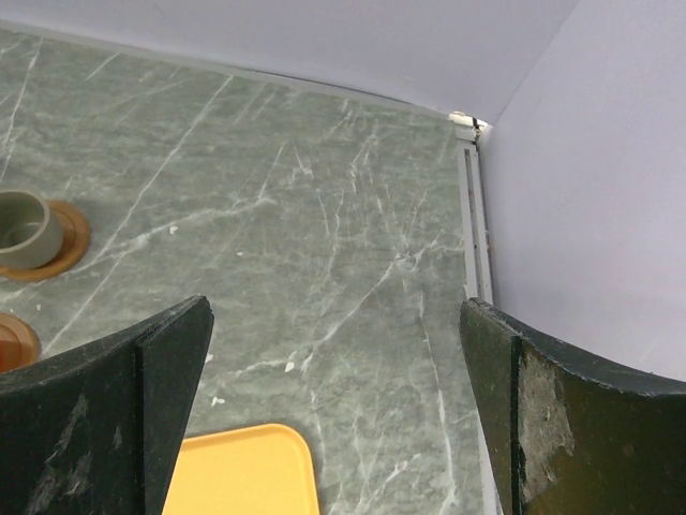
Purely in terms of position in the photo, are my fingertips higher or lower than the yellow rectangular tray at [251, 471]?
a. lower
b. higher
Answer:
b.
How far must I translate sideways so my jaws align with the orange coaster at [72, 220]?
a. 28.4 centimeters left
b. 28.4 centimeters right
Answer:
a.
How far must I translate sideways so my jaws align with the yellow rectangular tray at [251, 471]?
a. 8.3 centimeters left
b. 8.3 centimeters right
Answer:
a.
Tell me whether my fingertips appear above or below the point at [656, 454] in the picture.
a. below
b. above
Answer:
b.
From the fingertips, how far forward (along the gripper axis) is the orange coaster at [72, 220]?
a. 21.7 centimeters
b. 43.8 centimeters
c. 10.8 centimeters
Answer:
a.
